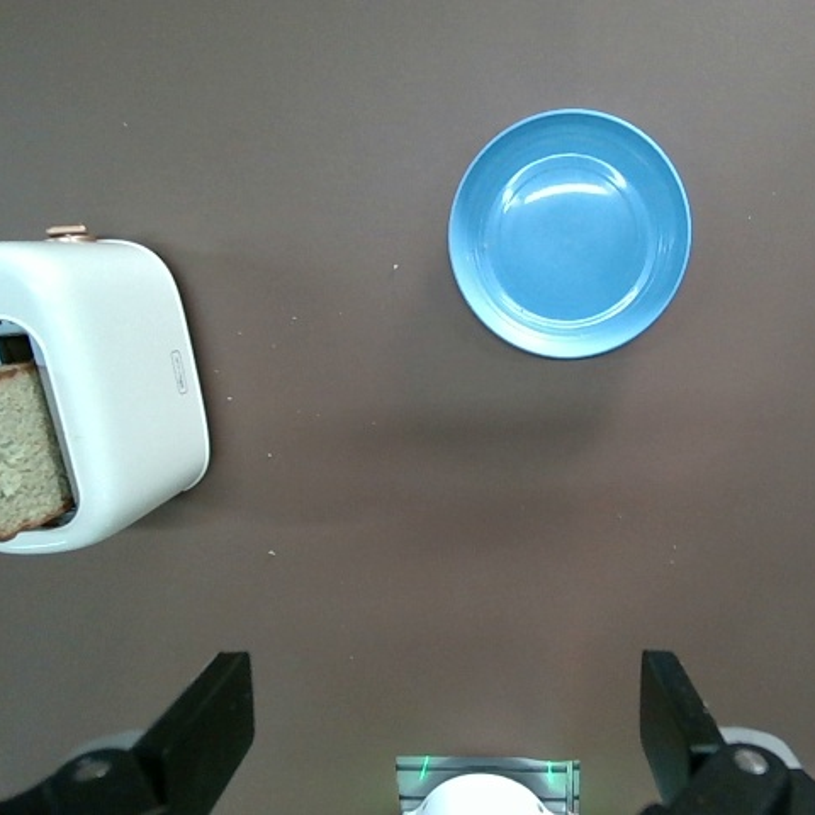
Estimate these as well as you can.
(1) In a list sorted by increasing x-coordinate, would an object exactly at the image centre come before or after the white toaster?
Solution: After
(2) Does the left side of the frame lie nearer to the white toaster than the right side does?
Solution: Yes
